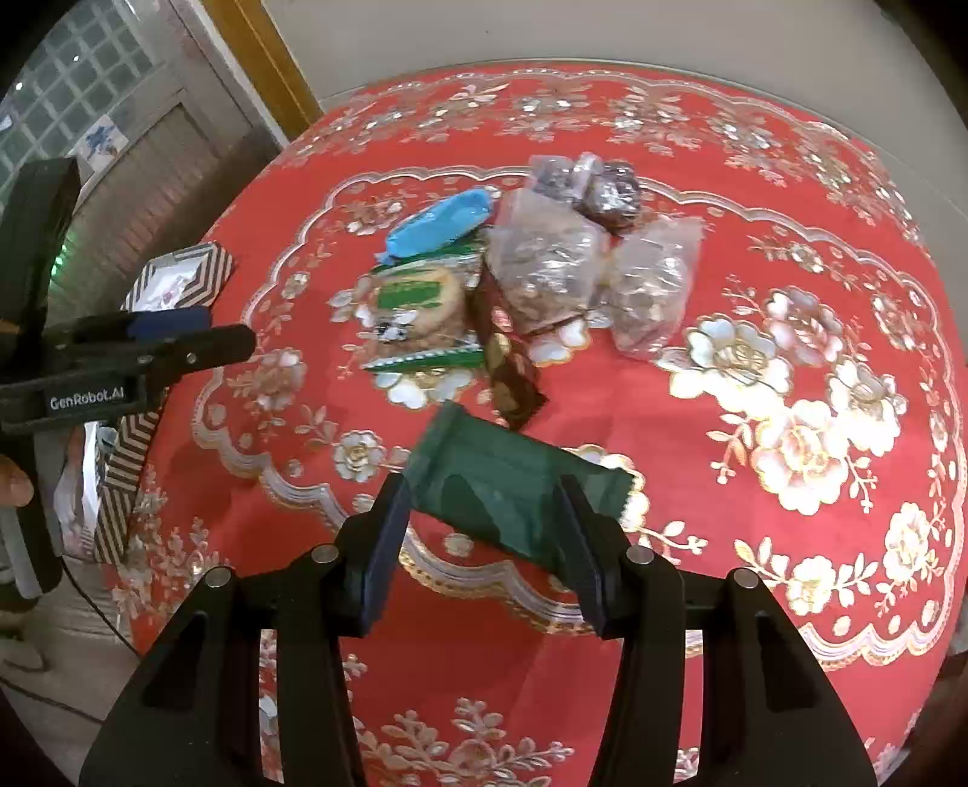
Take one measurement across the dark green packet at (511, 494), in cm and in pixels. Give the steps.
Real size ~ 4.8 cm
Edges: (489, 543), (536, 440)
Apparent size = sqrt((536 - 489)**2 + (543 - 440)**2) = 113 px
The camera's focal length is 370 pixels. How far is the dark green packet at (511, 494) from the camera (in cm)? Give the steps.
Depth = focal length * real size / apparent size = 370 * 4.8 / 113 = 15.7 cm
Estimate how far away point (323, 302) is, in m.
0.234
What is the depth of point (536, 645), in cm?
12.8
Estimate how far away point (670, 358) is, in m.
0.163
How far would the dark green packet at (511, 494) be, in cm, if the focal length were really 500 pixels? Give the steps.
Depth = focal length * real size / apparent size = 500 * 4.8 / 113 = 21.2 cm
